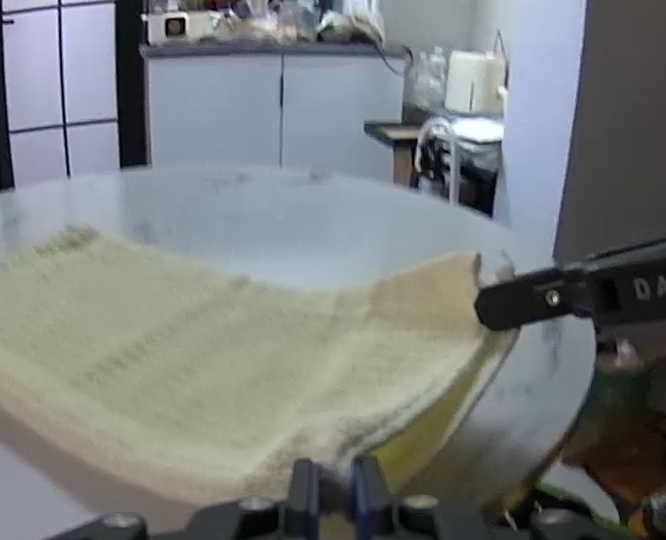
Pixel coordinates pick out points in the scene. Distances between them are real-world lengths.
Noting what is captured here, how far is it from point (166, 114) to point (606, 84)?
1.475 m

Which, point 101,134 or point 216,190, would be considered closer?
point 216,190

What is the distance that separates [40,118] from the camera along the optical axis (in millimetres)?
2406

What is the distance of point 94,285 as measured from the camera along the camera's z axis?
34.8 cm

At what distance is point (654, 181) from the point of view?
1.323m

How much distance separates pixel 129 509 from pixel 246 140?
83.05 inches

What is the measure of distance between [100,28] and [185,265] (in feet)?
7.857

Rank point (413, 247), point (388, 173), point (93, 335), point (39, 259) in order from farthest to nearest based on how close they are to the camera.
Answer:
point (388, 173)
point (413, 247)
point (39, 259)
point (93, 335)

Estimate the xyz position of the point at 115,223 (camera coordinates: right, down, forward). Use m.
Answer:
(-0.176, -0.040, 0.482)

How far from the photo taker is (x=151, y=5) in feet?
7.448

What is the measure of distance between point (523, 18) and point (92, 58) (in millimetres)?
1847

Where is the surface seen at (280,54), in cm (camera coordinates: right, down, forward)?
(-18.7, -77.7, 212.7)

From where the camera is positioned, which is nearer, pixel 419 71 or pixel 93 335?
pixel 93 335

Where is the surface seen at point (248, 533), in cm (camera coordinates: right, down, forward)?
(-1.4, 4.4, 9.6)

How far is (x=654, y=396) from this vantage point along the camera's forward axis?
1.504 m

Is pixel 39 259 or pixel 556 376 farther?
pixel 39 259

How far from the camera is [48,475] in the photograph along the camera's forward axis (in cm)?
20.7

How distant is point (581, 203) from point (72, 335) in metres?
1.200

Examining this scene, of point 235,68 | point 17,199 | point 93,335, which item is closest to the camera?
point 93,335

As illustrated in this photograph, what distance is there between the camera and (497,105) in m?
2.311

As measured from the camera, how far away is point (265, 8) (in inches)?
90.38

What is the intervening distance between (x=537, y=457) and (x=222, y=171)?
19.23 inches

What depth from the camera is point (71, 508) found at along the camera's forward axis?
192 millimetres
